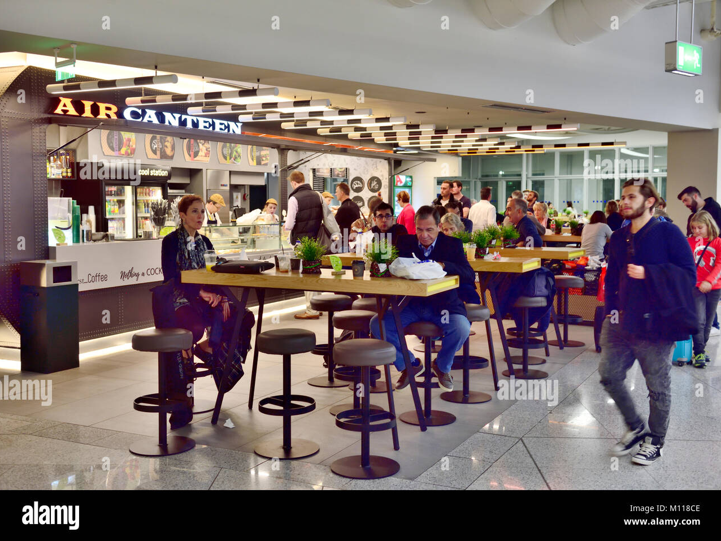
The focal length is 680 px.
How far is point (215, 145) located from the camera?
11658 mm

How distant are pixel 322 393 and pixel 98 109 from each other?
530 centimetres

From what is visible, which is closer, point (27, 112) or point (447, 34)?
point (27, 112)

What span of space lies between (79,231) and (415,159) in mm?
13718

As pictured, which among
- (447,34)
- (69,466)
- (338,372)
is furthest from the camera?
(447,34)

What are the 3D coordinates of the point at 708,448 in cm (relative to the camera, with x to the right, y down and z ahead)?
(216, 110, 422)

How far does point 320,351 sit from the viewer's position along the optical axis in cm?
540

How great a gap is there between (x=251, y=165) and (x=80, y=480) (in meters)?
9.45

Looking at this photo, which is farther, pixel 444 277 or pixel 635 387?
pixel 635 387

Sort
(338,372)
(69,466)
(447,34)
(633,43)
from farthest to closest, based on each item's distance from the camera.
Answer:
(633,43) → (447,34) → (338,372) → (69,466)

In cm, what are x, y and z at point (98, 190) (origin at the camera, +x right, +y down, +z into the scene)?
(-350, -106, 907)

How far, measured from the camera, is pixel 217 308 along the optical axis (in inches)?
189

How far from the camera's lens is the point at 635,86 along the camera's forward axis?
35.5 feet

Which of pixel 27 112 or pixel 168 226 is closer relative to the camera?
pixel 27 112

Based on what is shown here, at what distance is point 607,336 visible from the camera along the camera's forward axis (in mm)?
3962

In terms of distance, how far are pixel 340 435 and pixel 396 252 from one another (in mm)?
1283

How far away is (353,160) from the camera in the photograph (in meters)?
19.1

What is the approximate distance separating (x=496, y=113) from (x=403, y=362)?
11.0 m

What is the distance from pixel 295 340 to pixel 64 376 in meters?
3.08

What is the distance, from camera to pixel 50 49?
554cm

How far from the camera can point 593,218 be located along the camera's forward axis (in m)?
8.86

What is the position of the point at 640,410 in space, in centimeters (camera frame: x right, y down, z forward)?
(207, 103, 501)

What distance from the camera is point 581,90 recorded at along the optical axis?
10005mm
